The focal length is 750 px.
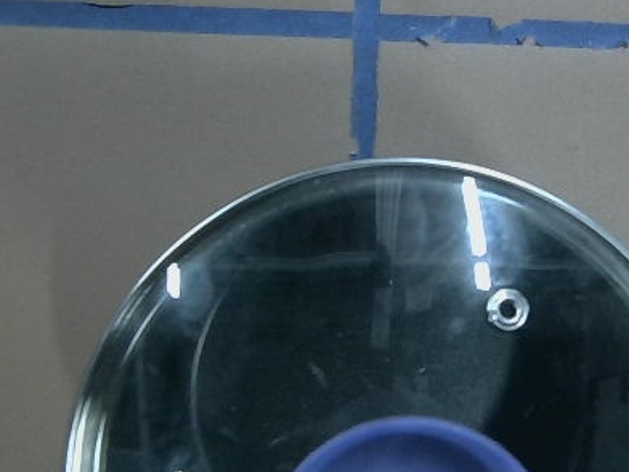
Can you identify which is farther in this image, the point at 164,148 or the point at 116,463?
the point at 164,148

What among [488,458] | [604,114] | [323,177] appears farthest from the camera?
[604,114]

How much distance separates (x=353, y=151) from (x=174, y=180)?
0.226 ft

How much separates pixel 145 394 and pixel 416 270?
0.098 meters

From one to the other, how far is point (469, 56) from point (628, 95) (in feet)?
0.207

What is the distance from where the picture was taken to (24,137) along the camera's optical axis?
0.962ft

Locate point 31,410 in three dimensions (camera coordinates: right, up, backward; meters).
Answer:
(-0.108, -0.067, -0.297)

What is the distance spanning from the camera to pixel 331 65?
11.18 inches

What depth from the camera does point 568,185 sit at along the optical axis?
0.919ft

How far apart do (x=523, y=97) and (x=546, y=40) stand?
2.3 cm

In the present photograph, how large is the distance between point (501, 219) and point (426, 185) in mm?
28

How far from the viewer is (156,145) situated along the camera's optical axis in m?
0.290

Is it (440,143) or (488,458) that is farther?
(440,143)

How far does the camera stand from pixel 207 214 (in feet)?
0.950

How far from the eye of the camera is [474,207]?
242 millimetres

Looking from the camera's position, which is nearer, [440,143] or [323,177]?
[323,177]

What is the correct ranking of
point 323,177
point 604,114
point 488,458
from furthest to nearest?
point 604,114 > point 323,177 > point 488,458

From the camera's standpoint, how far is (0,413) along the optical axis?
0.977 feet

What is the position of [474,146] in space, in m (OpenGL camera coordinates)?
(0.061, 0.034, -0.282)

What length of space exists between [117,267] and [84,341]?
3.1 centimetres

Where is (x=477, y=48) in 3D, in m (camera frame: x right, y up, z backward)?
(0.062, 0.071, -0.280)

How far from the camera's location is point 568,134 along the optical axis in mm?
279

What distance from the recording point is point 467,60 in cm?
28.1
